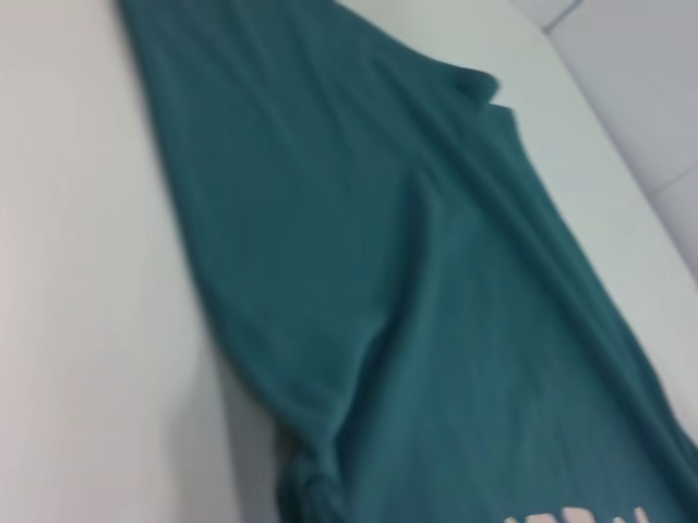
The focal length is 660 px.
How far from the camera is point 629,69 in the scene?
109.3cm

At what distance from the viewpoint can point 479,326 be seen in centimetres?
43.0

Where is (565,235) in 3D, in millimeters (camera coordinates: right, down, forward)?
(214, -29, 638)

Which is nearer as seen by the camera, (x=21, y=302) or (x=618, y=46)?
(x=21, y=302)

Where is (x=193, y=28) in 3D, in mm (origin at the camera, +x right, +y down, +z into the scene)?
(-90, -145, 407)

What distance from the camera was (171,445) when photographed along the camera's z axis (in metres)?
0.239

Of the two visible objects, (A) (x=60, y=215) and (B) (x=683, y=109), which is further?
(B) (x=683, y=109)

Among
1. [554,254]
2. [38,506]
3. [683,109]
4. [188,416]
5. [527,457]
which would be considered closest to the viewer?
[38,506]

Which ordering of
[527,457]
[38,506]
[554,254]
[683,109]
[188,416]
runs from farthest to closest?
[683,109]
[554,254]
[527,457]
[188,416]
[38,506]

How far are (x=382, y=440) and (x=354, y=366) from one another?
0.035 metres

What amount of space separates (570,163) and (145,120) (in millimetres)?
631

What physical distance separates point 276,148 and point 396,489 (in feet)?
0.669

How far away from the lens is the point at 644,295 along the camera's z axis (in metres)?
0.735

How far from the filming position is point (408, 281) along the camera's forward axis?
15.44 inches

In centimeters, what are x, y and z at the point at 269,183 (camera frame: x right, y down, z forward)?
(-3.9, -4.5, 36.2)

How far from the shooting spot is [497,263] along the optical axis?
50.0 cm

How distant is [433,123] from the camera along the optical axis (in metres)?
0.562

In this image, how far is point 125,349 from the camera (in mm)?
249

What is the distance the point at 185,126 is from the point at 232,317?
0.373ft

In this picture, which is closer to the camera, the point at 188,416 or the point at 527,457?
the point at 188,416

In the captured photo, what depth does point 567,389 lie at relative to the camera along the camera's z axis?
462 mm

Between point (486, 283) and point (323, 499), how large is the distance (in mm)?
254

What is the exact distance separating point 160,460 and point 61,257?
8.5cm
